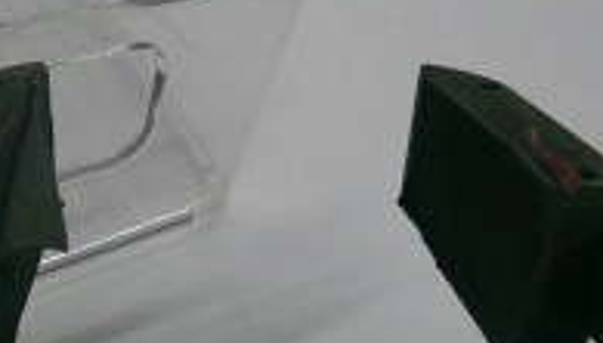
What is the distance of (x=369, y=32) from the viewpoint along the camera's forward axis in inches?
9.91

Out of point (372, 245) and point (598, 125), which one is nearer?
point (372, 245)

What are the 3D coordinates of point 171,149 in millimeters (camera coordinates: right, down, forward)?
(-37, -6, 185)

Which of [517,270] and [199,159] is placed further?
[199,159]

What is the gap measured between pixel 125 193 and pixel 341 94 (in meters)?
0.085

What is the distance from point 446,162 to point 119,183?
0.100 meters

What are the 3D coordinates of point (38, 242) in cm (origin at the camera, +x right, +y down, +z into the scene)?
(-3.8, 1.0, 9.4)

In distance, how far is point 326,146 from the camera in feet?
0.676

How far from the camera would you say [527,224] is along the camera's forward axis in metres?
0.085

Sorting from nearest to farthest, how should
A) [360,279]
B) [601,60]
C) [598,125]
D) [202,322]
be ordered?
1. [202,322]
2. [360,279]
3. [598,125]
4. [601,60]

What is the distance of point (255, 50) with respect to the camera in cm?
13.2

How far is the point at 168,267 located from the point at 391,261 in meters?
0.061

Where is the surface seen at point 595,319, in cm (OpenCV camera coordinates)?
(3.4, 1.8, 8.6)

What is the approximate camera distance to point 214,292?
0.530 feet

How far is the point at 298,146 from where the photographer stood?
0.202 meters

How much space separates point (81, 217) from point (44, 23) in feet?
0.259

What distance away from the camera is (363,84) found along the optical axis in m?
0.231

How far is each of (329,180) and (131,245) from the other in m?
0.063

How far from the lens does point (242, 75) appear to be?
5.38 inches

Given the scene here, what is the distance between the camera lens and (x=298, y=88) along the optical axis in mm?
220

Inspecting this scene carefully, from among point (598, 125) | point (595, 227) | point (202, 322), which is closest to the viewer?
point (595, 227)

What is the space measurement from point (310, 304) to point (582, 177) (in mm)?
97
